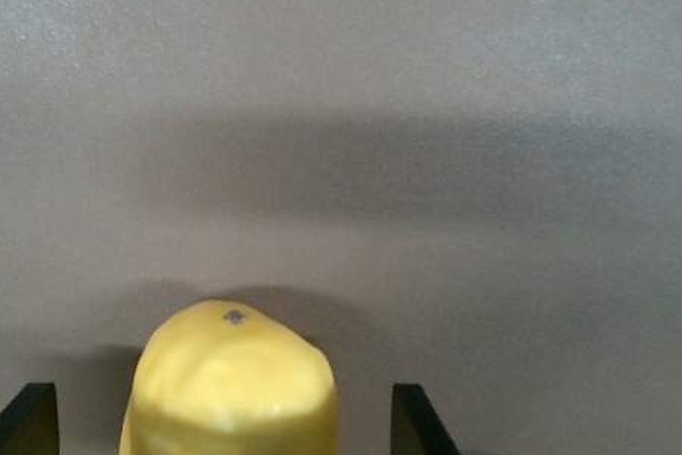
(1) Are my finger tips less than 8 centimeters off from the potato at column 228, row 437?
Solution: Yep.
